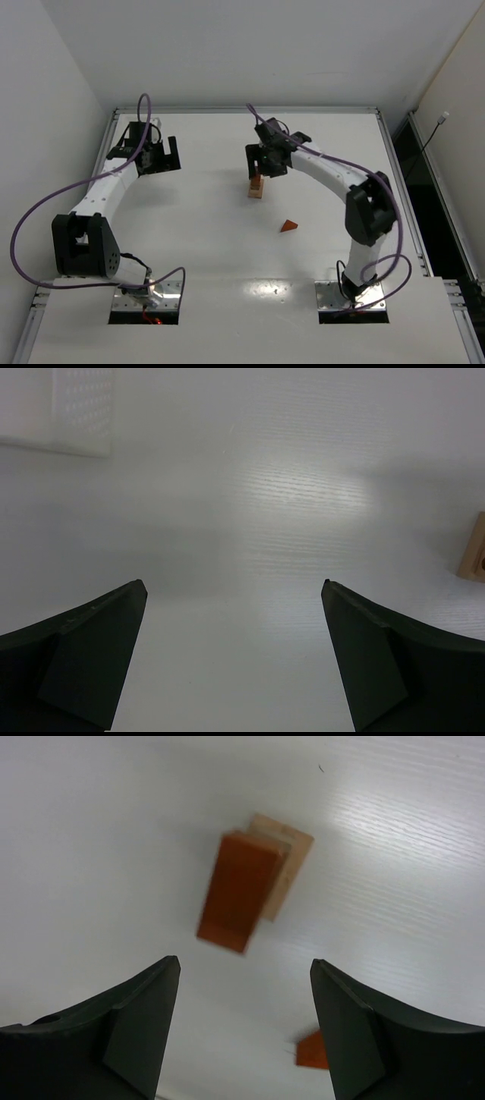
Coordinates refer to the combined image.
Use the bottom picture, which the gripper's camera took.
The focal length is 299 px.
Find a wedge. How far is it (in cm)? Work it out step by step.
Location: (312, 1051)
Opposite edges: (312, 1032), (312, 1067)
Span in pixels = 1067 - 1032 = 35 px
Physical span ≈ 3.2 cm
Distance = focal length × physical span / span in pixels = 299 × 3.2 / 35 = 27.3 cm
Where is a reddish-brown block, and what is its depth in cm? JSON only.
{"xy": [239, 891], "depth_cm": 15.2}
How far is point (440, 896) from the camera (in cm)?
23.0
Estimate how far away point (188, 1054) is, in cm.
34.0
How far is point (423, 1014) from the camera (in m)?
0.08
